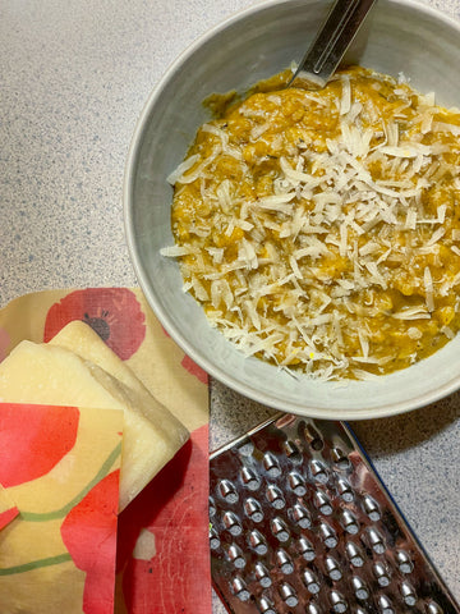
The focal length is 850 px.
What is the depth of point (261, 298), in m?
0.325
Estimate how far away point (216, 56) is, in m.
0.325
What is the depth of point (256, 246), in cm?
32.2
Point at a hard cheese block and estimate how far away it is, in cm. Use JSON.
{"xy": [123, 375], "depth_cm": 36.1}
